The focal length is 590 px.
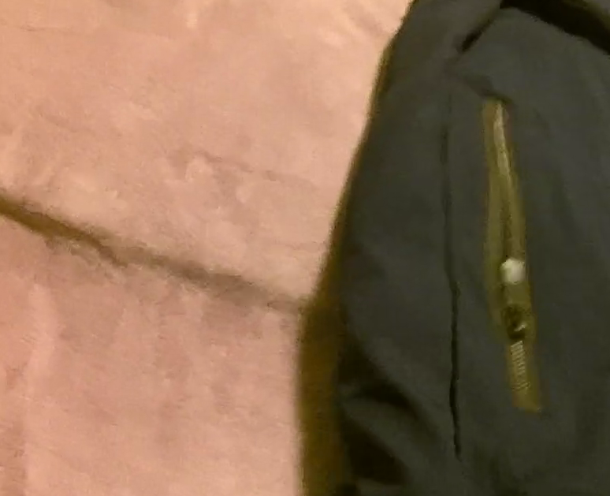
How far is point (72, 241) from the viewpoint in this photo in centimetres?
17.8

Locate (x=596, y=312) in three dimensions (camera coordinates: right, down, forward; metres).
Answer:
(0.109, 0.022, 0.200)

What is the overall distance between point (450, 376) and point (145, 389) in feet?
0.282

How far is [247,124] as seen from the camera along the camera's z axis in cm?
23.3

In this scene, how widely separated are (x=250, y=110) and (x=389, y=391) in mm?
144

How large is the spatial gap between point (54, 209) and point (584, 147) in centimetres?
24.2

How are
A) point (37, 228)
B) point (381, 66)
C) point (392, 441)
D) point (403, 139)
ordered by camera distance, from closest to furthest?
point (392, 441)
point (37, 228)
point (403, 139)
point (381, 66)

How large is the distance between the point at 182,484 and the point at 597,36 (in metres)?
0.378

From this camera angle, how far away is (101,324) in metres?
0.166

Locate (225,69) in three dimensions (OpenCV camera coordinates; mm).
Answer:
(-37, -79, 250)

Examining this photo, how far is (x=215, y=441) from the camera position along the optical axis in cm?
15.6

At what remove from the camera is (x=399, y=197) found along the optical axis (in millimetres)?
195

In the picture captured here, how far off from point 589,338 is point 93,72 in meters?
0.219

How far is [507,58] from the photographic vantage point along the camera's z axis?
30.3 cm

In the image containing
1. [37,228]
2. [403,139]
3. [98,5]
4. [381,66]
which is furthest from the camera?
[381,66]

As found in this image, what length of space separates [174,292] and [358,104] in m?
0.132

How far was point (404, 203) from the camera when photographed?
0.194 meters

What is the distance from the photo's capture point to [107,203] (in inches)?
7.48

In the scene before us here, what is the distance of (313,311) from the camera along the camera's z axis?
0.190 m

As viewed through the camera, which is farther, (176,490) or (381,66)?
(381,66)

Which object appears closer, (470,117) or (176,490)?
(176,490)

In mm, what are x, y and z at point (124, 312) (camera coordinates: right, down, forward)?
(-55, 17, 171)

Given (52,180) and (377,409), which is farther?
(52,180)
